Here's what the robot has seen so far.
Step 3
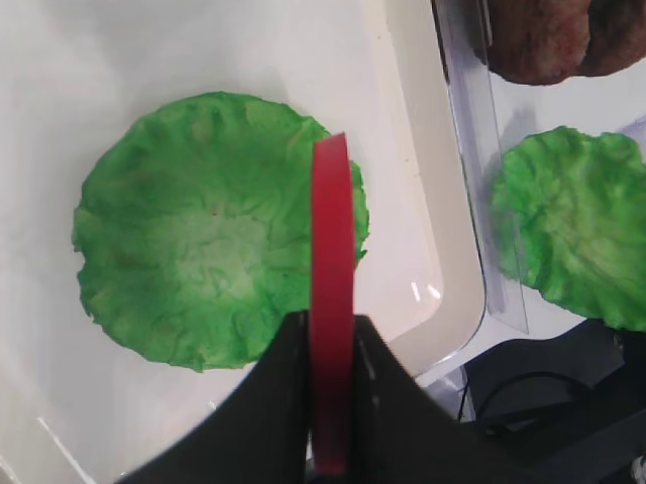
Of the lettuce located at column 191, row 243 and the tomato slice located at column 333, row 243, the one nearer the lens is the tomato slice.
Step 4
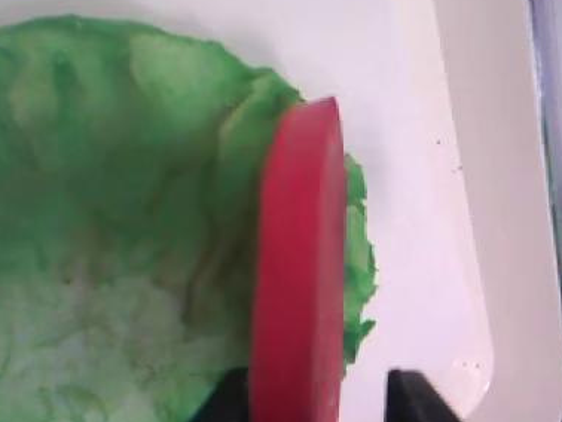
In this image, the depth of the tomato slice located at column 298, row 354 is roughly 8.9 cm.
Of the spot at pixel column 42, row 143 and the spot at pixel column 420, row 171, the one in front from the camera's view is the spot at pixel column 42, row 143.
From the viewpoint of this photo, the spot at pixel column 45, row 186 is 13.4 cm away.
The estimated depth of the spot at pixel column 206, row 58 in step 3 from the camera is 20.3 cm.
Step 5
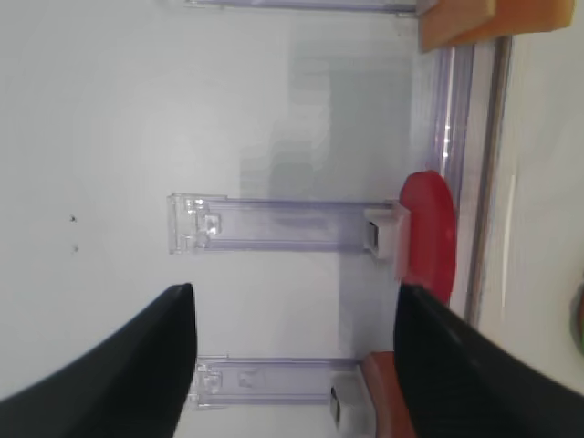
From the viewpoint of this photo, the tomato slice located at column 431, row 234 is 22.9 cm away.
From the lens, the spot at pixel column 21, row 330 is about 30.3 cm away.
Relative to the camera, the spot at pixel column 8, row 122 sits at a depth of 27.8 cm.
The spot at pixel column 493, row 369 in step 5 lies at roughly 7.7 cm from the camera.
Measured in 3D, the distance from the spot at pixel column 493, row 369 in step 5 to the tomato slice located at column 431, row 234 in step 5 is 15.6 cm.
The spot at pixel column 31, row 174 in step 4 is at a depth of 13.2 cm.
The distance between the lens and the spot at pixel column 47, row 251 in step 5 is 29.4 cm.
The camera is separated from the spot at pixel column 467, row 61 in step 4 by 18.8 cm.
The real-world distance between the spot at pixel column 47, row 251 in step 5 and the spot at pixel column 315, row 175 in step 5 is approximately 18.1 cm.
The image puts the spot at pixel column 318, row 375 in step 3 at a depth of 9.4 cm.
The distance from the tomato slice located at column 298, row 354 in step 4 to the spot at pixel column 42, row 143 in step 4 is 6.8 cm.
